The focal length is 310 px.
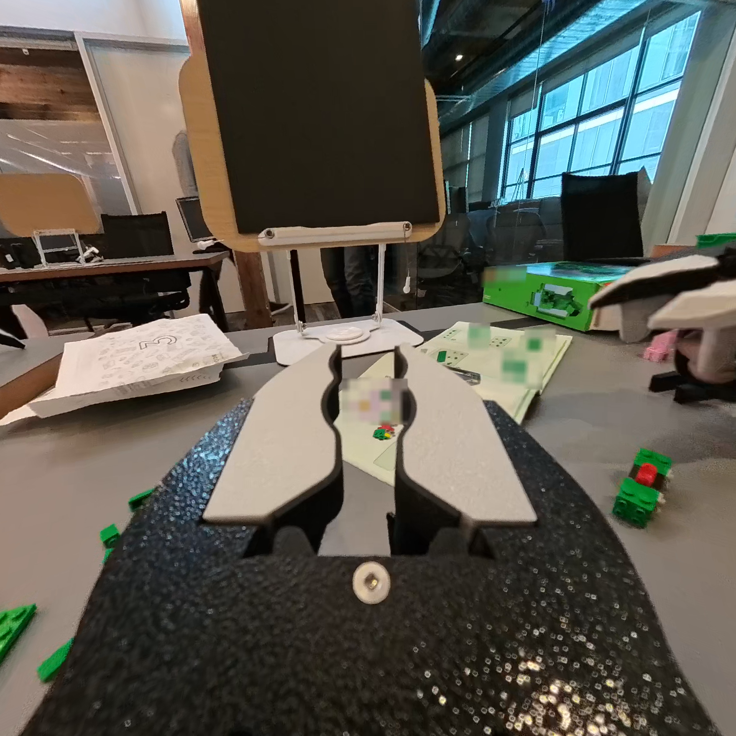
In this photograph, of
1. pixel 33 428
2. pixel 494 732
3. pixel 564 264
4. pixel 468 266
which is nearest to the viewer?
pixel 494 732

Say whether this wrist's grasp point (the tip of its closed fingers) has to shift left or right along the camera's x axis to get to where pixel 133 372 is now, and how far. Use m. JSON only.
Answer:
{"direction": "left", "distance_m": 0.249}

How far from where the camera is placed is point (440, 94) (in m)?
4.88

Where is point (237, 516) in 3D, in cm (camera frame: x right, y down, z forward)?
(-2.7, 3.0, 6.3)

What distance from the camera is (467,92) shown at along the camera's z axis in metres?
4.85

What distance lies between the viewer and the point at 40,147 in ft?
9.14

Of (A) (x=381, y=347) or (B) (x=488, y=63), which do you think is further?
(B) (x=488, y=63)

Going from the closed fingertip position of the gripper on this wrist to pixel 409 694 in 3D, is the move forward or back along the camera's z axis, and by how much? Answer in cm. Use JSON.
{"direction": "back", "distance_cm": 10.5}

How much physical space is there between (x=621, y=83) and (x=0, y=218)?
599.8 centimetres

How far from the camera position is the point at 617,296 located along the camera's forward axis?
0.720ft

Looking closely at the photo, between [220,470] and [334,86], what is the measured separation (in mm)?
524

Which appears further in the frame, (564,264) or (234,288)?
(234,288)

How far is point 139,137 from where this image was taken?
2900mm

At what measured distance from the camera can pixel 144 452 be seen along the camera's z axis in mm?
265

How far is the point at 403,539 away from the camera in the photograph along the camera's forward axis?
17.8 cm

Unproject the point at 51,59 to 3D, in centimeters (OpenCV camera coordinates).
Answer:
(-266.2, -259.7, 259.7)

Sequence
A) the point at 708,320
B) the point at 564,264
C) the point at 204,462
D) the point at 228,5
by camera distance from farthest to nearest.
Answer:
the point at 564,264 > the point at 228,5 > the point at 708,320 > the point at 204,462

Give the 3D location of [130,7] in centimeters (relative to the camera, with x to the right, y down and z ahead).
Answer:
(-194.9, -296.4, 253.9)

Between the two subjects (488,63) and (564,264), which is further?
(488,63)

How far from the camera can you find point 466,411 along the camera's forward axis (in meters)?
0.09

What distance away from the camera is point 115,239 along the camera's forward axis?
7.220 ft

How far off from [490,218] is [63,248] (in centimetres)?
382.4

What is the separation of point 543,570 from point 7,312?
2.52 meters

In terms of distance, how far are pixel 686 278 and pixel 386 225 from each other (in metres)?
0.32

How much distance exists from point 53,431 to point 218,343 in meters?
0.17

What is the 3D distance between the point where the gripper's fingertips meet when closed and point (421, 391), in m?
0.05

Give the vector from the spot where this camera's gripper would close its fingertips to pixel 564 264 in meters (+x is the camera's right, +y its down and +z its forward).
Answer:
(0.407, -0.206, 0.498)
